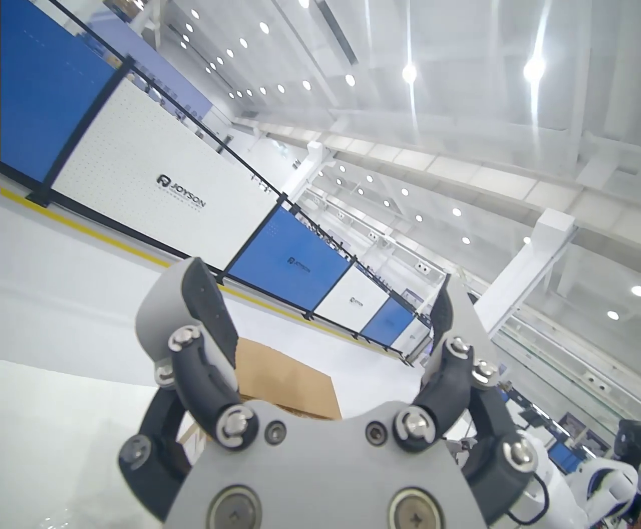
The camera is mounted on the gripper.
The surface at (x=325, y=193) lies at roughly 1281.9 cm from the camera.
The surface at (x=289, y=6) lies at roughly 782.0 cm from the camera.
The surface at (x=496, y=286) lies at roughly 704.6 cm from the camera.
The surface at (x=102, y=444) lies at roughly 33.5 cm from the camera.
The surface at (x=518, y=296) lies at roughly 669.1 cm from the camera.
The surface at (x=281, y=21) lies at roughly 846.3 cm from the camera.
